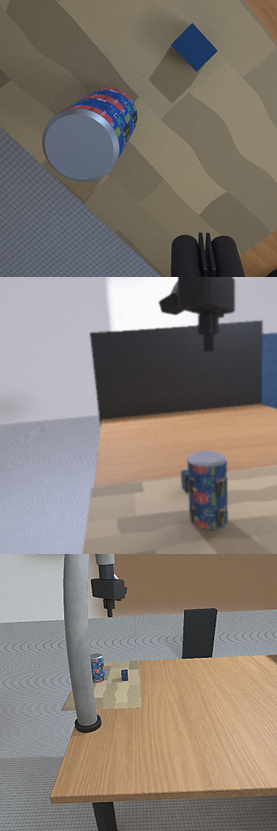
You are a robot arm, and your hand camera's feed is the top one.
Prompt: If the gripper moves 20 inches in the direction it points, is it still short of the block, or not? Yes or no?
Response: no

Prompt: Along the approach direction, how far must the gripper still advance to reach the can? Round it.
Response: Close to 7 inches.

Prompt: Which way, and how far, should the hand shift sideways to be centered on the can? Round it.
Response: Maybe 3 inches left.

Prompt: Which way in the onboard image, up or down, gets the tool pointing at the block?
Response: I'd say up.

